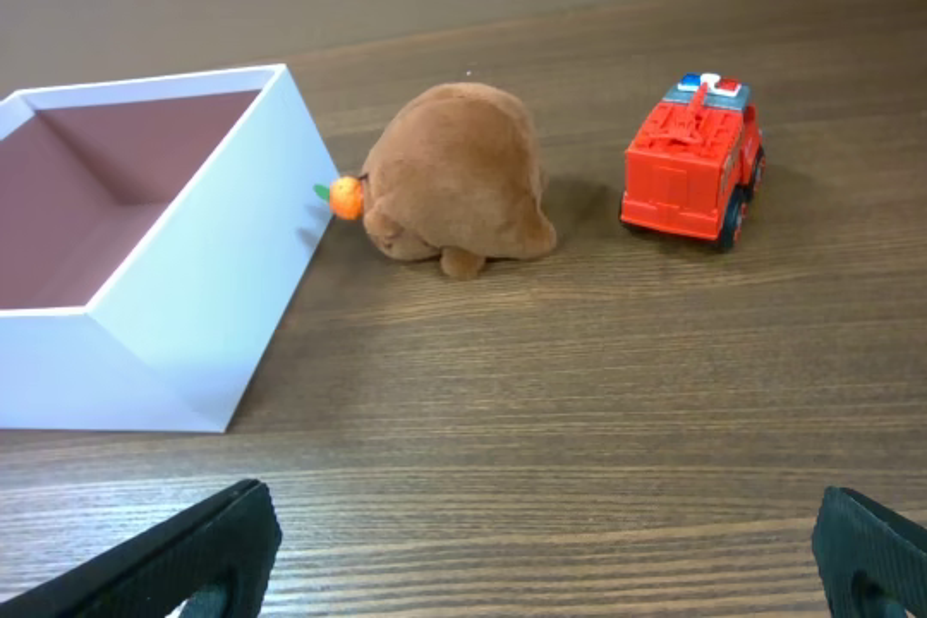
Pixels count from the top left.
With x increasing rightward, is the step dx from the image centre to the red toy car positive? Yes.
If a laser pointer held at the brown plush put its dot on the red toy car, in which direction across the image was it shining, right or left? Right.
